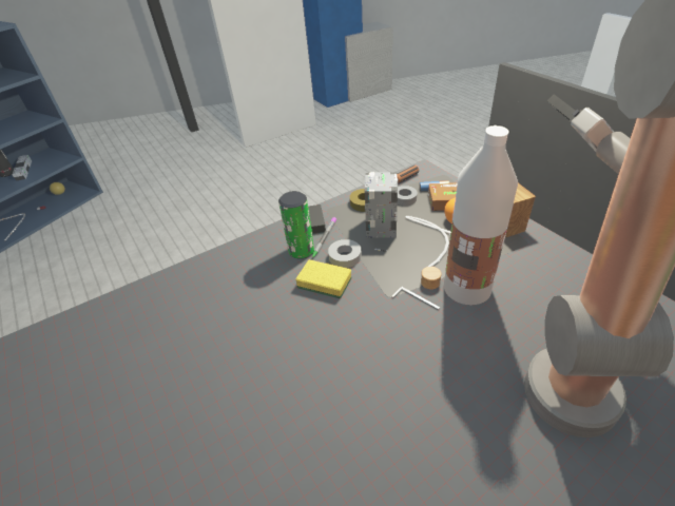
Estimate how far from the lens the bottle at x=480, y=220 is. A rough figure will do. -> Looking through the camera, the bottle at x=480, y=220 is about 62 cm away.
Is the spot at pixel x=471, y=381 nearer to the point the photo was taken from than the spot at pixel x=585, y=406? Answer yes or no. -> no
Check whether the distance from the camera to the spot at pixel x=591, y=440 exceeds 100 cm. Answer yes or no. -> no
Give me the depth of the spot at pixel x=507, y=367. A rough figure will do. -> The range from the camera to the spot at pixel x=507, y=367 is 64 cm.
